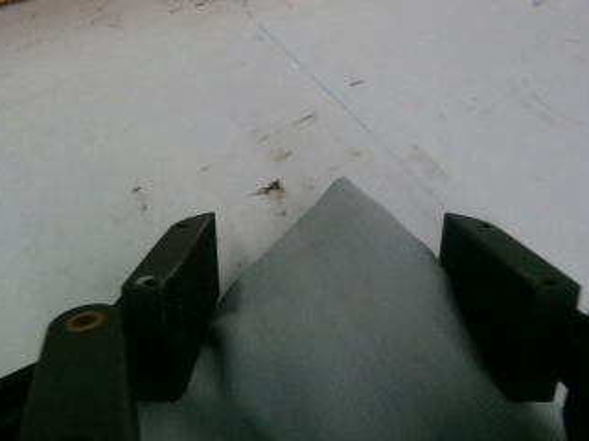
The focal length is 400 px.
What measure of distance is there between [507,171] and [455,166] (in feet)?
0.053

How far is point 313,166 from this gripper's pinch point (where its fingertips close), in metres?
0.030

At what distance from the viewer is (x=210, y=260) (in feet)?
0.287

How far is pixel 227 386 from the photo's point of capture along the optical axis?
0.261 ft

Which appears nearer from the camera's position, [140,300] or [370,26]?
[140,300]

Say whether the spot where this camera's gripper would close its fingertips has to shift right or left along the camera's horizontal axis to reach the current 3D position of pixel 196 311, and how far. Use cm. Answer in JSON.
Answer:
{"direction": "left", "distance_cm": 2.8}

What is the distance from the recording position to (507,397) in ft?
0.239

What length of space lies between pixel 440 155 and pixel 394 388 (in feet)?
0.274

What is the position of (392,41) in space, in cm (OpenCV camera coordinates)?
(4.1, -7.4, 16.5)

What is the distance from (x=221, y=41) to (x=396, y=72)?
0.241 ft

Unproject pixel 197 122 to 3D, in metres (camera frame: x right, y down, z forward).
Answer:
(-0.034, -0.035, 0.142)

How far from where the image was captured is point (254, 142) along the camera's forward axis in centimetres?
13.7

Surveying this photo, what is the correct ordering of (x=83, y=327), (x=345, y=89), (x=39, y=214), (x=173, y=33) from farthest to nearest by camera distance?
1. (x=173, y=33)
2. (x=345, y=89)
3. (x=39, y=214)
4. (x=83, y=327)

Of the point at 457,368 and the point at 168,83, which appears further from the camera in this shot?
the point at 168,83

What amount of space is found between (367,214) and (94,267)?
0.078m

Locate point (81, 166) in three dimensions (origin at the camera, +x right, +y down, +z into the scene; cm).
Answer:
(-7.1, -1.8, 13.3)

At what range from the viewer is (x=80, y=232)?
11.9 centimetres

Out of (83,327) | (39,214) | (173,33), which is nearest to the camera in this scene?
(83,327)

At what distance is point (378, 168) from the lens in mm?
130

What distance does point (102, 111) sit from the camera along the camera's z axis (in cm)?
14.6

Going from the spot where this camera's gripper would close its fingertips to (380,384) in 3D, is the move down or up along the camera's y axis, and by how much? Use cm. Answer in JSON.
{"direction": "down", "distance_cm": 2.5}

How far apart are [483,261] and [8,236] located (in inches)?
5.10

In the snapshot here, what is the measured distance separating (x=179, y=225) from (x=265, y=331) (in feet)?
0.097

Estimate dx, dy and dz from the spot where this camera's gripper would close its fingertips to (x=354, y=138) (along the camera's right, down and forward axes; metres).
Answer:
(0.012, -0.034, 0.025)

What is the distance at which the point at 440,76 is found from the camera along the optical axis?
15.3 centimetres

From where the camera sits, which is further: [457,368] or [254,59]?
[254,59]

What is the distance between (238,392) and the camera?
7.9cm
